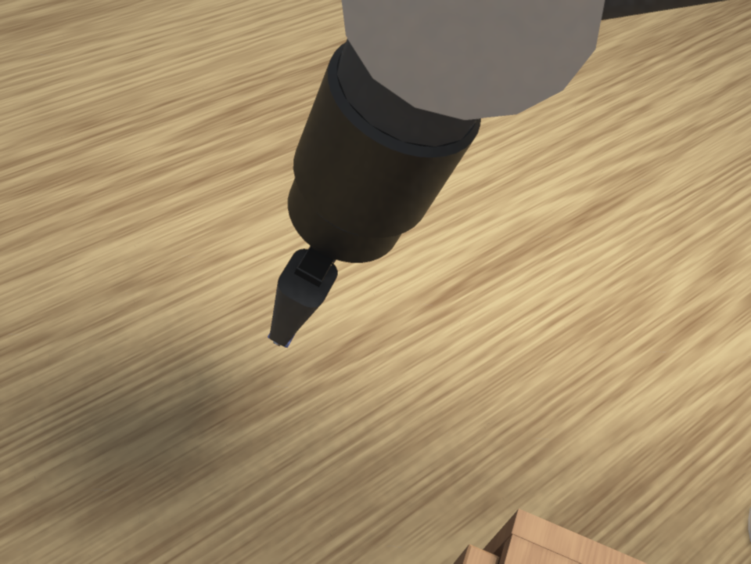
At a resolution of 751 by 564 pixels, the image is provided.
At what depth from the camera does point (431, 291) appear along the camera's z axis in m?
0.688

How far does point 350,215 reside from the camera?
335 mm

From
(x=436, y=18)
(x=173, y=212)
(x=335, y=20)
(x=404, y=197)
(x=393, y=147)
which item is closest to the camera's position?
(x=436, y=18)

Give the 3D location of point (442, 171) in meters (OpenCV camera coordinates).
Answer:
(0.028, -0.047, 0.318)

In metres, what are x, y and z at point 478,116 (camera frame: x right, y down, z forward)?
(0.036, -0.058, 0.265)

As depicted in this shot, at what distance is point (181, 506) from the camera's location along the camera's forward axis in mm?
547

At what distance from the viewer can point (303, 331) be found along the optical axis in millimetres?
645

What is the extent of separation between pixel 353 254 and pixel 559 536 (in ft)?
0.525

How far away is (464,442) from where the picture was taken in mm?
607

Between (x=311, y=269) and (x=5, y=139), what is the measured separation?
1.629 ft

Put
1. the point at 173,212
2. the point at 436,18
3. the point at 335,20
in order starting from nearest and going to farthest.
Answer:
the point at 436,18 → the point at 173,212 → the point at 335,20

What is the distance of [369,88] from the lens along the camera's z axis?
0.945 feet

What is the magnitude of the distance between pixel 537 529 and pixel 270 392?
363mm

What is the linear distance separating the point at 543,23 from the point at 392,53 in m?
0.050

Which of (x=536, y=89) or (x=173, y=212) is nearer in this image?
(x=536, y=89)

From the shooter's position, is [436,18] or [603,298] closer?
[436,18]

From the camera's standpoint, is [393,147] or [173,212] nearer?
[393,147]

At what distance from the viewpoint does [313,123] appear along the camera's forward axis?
1.064 feet

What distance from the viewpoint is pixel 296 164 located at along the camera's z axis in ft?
1.142

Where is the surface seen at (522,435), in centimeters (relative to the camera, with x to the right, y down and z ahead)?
(12.0, 12.5, 61.7)

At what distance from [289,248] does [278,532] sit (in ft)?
0.846

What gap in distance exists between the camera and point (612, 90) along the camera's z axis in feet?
2.929

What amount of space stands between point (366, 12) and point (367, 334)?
432mm
